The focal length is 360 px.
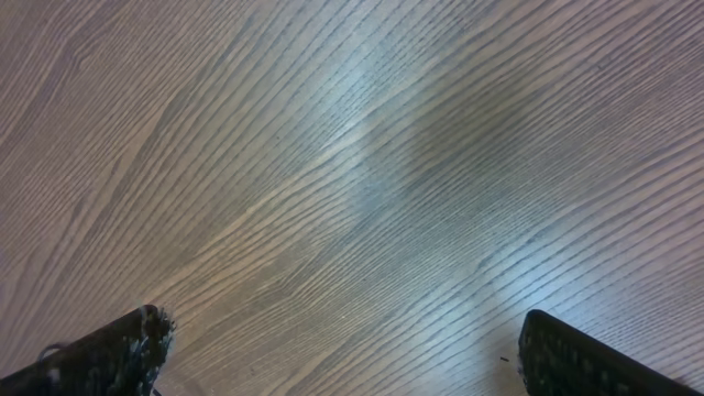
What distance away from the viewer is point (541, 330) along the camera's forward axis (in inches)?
3.37

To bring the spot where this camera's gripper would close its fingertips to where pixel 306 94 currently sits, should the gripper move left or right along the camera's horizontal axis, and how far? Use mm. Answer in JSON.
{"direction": "left", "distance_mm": 36}

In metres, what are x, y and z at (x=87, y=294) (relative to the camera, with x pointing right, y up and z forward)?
(-0.300, -0.112, 0.405)

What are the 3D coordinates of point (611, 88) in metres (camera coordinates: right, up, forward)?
(0.194, 0.080, 0.261)

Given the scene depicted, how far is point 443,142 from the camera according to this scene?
29.2 centimetres

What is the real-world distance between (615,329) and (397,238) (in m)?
0.21

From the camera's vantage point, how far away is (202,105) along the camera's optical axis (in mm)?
318

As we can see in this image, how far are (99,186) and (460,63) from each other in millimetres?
363

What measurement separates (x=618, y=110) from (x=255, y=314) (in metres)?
0.37

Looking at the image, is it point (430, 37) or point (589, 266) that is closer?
point (430, 37)

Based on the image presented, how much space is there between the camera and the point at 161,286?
383mm

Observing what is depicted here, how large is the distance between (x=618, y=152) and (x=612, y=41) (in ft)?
0.27

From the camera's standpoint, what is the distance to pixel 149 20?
30.5cm

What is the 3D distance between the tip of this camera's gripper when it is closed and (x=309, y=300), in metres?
0.27

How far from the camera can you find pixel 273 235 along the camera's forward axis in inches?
13.51

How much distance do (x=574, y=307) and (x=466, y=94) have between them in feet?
0.69

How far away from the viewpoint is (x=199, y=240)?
0.36 meters

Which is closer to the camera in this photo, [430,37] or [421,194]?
[430,37]

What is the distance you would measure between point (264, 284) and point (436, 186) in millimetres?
195

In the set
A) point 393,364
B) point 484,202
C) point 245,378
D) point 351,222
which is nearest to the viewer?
point 484,202

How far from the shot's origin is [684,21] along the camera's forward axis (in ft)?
0.80

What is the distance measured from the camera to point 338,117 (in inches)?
11.85

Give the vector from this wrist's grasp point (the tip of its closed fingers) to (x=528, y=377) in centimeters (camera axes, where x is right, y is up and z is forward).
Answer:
(4.6, -1.2, -0.4)

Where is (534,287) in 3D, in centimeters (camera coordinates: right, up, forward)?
(16.4, -8.1, 31.4)

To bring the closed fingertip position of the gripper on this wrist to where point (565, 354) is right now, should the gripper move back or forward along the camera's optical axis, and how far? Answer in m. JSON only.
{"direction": "back", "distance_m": 0.018}

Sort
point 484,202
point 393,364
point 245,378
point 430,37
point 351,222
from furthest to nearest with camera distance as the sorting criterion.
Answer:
point 245,378, point 393,364, point 351,222, point 484,202, point 430,37
